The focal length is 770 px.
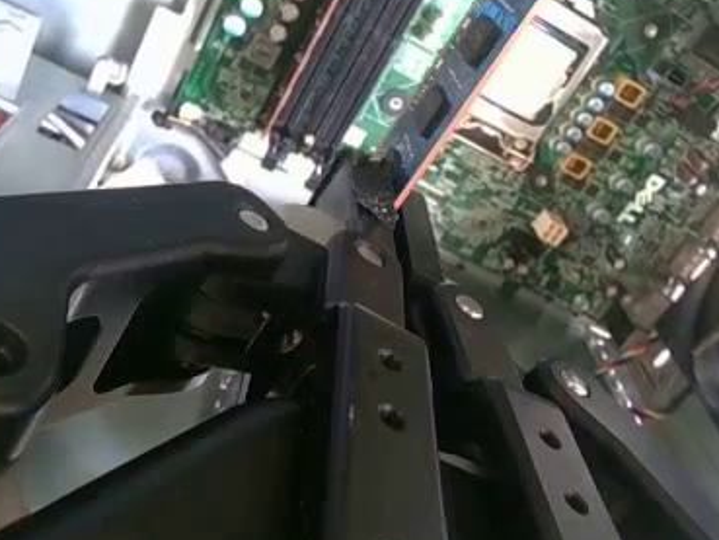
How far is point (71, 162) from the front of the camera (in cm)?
25.9

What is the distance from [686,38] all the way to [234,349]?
0.272 metres

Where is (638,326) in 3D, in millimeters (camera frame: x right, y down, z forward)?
(126, 25, 352)

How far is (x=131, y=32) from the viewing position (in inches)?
12.33

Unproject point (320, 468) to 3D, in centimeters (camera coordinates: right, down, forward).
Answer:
(-0.4, 1.9, 7.4)

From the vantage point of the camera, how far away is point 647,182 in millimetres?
344

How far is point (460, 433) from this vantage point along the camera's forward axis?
10.2 centimetres

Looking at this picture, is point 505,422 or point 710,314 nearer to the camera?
point 505,422

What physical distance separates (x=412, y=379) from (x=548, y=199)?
27.1cm

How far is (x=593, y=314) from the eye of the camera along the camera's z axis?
1.247 feet

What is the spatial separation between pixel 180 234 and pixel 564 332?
0.310m

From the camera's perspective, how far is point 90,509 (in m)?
0.065

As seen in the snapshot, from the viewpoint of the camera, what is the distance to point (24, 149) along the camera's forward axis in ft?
0.825

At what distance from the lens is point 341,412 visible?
81 mm

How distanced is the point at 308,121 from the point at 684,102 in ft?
0.521

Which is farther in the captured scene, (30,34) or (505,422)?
(30,34)

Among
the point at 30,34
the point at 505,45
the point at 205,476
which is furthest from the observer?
the point at 30,34

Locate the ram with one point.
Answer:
(501, 47)
